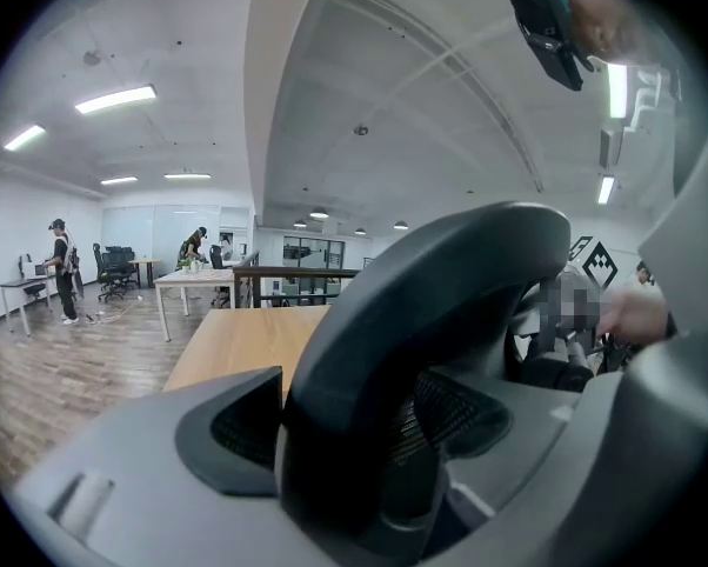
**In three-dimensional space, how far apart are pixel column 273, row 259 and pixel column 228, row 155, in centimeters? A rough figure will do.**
440 centimetres

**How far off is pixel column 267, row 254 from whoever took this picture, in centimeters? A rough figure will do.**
702 centimetres

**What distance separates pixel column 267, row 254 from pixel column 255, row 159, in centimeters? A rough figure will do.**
600 centimetres

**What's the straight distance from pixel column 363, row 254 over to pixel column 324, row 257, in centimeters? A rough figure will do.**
181 centimetres

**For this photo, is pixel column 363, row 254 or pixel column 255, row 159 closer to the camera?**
pixel column 255, row 159

